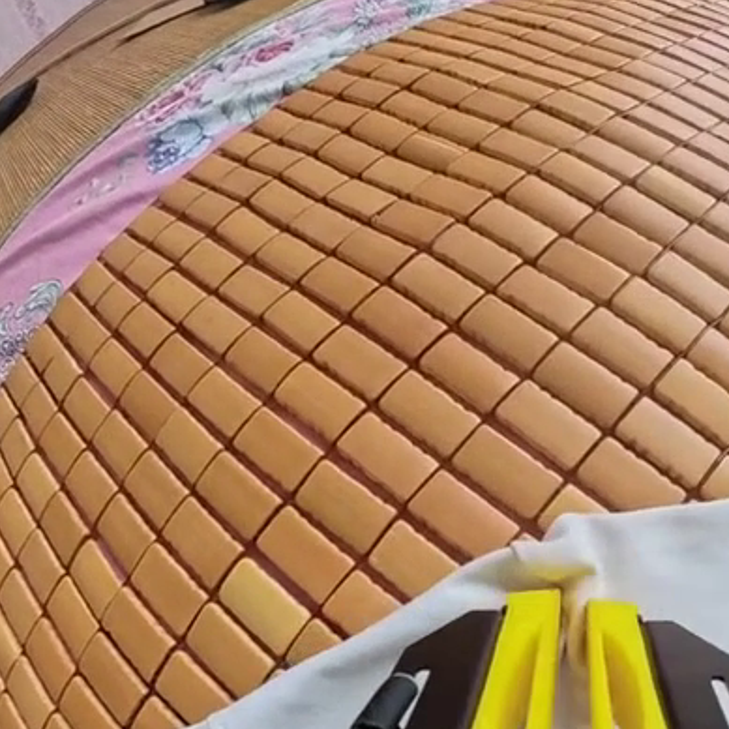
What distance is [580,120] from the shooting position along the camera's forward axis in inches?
11.93

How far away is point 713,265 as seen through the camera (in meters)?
0.22

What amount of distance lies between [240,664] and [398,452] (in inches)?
4.06

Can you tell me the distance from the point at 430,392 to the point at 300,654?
115 millimetres

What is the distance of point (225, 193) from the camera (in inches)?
13.92

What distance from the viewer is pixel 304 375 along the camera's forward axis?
0.25m

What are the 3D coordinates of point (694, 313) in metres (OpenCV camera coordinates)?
(0.138, -0.032, 0.209)

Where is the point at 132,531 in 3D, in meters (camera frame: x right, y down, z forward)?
(-0.112, 0.065, 0.241)

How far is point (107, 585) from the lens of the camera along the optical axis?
0.759ft

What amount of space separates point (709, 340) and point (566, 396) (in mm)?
70

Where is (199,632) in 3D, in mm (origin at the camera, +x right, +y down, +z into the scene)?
(-74, 99, 201)

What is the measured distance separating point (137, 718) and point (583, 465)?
21.5cm

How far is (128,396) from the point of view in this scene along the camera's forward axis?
285 millimetres

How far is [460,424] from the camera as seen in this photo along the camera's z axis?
21.1cm

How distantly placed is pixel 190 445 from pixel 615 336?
0.635 feet

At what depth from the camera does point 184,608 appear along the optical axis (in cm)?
20.9

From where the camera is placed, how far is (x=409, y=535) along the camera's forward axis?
0.629 ft

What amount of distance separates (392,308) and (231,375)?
8.1 cm

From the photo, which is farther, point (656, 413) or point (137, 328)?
point (137, 328)

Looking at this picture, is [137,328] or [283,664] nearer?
[283,664]

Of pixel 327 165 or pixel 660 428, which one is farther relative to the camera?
pixel 327 165
